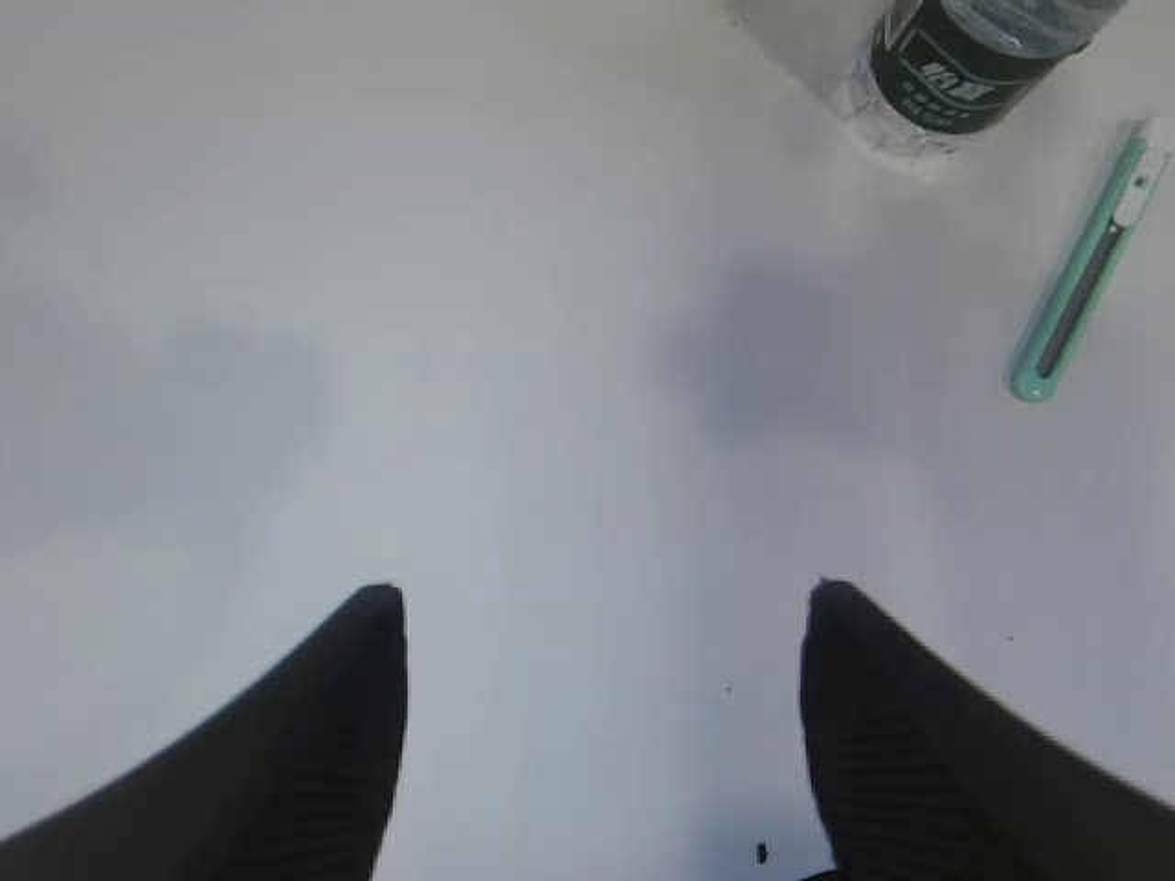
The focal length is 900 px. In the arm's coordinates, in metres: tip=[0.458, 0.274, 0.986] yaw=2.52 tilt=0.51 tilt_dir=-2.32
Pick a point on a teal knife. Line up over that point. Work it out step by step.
Teal knife: at (1089, 268)
Spot straight below the gripper: (555, 576)
Offset right in the picture ≈ 0.205 m
Offset up in the picture ≈ 0.120 m
Picture right, in the arm's axes = (cos(yaw), sin(yaw)) = (cos(2.52), sin(2.52)) = (-0.813, 0.582)
Picture up, in the arm's axes = (-sin(yaw), cos(yaw)) = (-0.582, -0.813)
Move = offset right × picture right + offset up × picture up = 0.205 × (-0.813, 0.582) + 0.120 × (-0.582, -0.813) = (-0.237, 0.022) m
New position = tip + move = (0.458, 0.274) + (-0.237, 0.022) = (0.221, 0.296) m
Distance to move = √((-0.237)² + 0.022²) = 0.238 m
Lined up before the move (within 0.02 m)? 0.238 ≥ 0.02, so no
